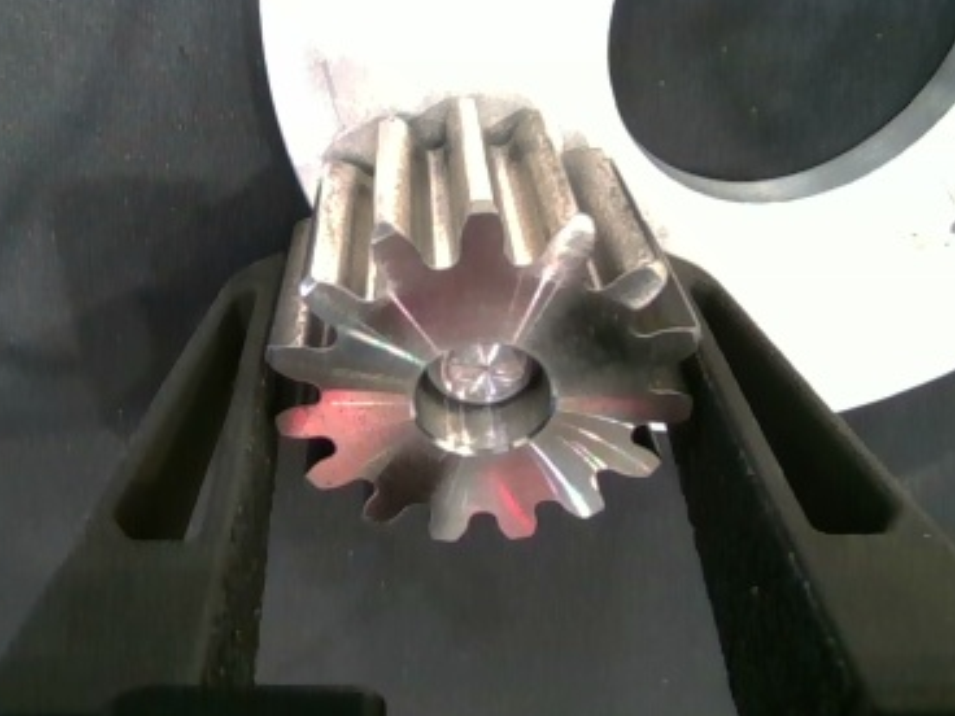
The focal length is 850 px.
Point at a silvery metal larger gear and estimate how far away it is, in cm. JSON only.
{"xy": [486, 317], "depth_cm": 9.4}
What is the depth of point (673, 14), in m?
0.111
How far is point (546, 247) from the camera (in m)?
0.091
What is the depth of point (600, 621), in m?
0.187
